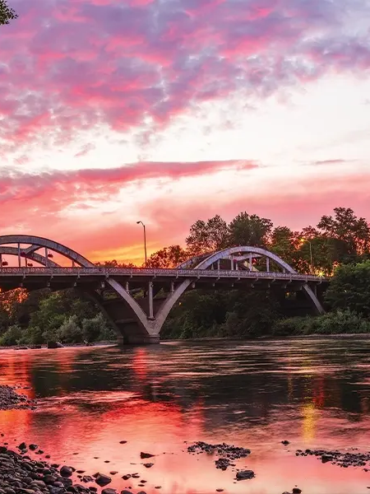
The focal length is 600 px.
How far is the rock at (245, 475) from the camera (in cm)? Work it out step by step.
Endpoints: (235, 476), (254, 473)
Actual size ~ 30.2 cm
Size in the image = sqrt((254 - 235)**2 + (476 - 473)**2) = 19 px
Depth = focal length * actual size / size in the image = 600 * 30.2 / 19 = 953.7 cm
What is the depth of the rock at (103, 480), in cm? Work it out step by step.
Endpoints: (95, 480), (111, 480)
Actual size ~ 25.1 cm
Size in the image = 111 - 95 = 16 px
Depth = focal length * actual size / size in the image = 600 * 25.1 / 16 = 941.2 cm
